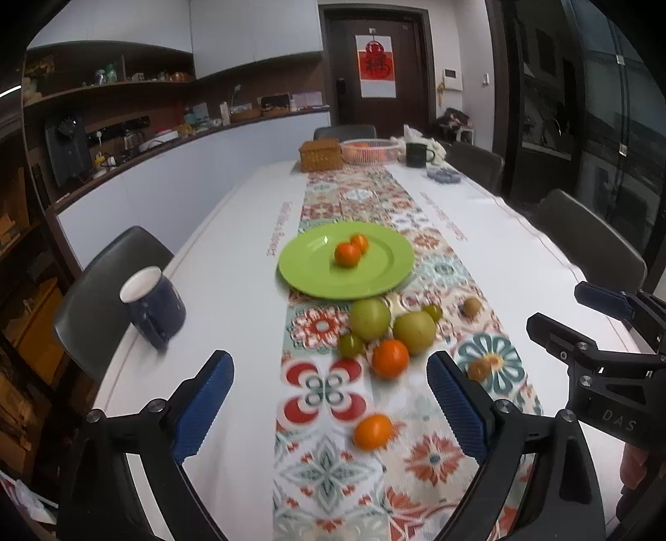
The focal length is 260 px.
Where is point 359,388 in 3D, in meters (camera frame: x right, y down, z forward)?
(0.031, 0.110, 0.251)

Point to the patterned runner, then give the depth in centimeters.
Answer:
[333, 395], 24.7 centimeters

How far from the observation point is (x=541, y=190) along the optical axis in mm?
1624

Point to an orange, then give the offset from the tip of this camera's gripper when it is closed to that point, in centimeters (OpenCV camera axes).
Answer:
[390,359], offset (5.9, 4.0, 10.7)

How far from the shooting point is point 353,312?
28.5 cm

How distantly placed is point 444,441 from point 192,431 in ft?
0.73

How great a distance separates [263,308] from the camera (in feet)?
1.18

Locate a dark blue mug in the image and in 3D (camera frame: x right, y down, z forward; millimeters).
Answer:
[152, 306], at (-239, 32, 284)

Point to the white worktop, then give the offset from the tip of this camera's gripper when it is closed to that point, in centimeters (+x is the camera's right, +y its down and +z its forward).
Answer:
(233,300), offset (-15.0, -0.8, 25.0)

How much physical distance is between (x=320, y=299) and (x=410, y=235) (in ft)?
0.78

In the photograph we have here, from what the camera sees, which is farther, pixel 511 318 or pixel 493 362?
pixel 511 318

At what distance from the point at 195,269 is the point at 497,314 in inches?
20.96

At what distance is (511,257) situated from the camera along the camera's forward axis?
0.40 m

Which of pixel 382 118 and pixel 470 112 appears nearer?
pixel 470 112

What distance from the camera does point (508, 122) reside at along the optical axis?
1.27m

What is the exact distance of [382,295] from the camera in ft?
1.17

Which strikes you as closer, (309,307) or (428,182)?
(309,307)

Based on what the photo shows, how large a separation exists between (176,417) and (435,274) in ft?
1.28

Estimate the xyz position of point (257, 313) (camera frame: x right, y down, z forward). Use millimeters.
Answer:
(-103, 44, 352)

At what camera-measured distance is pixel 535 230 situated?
46.9 cm

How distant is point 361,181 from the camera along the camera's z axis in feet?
2.51
